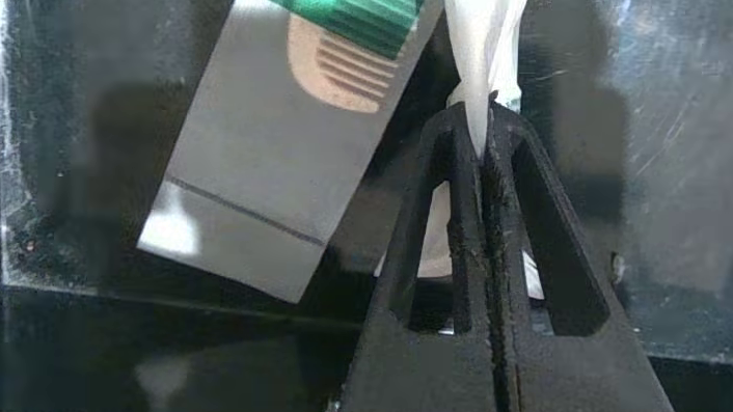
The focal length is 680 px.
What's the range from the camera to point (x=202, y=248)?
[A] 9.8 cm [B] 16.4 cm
B
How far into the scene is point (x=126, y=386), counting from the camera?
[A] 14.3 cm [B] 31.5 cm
A
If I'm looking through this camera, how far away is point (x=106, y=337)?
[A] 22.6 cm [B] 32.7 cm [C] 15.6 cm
C
